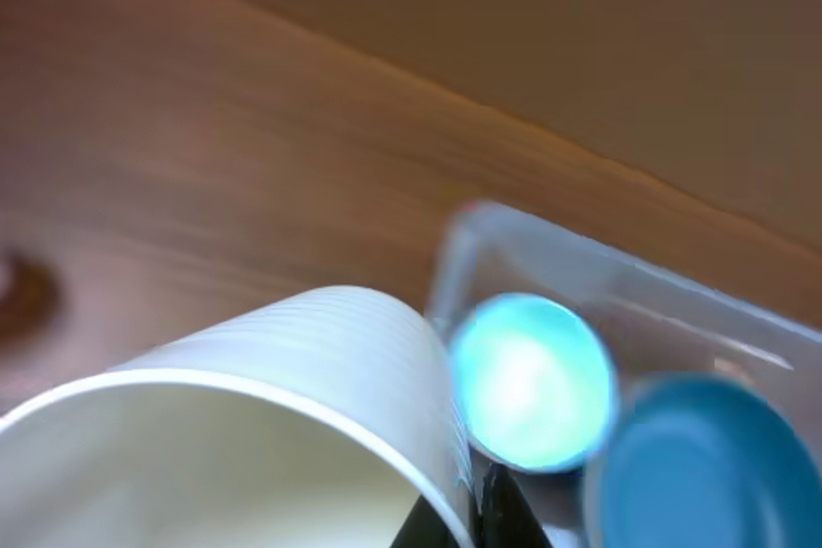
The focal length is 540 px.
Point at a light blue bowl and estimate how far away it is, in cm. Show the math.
Location: (530, 356)
Edges: (524, 293), (546, 471)
Apparent span = √((546 − 524)² + (471 − 293)²) = 179 px
True span ≈ 12.6 cm
Depth = focal length × true span / apparent span = 540 × 12.6 / 179 = 38.0 cm
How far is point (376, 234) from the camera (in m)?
0.447
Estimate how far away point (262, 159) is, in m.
0.439
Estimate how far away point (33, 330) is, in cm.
34.1
